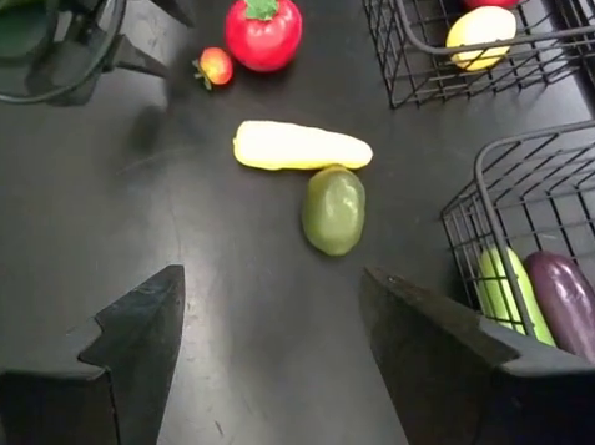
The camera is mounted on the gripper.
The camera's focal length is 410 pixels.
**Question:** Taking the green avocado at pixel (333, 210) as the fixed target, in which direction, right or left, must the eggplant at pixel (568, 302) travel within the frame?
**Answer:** Left

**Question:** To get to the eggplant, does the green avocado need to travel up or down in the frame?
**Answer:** Down

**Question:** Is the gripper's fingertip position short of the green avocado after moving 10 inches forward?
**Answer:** No

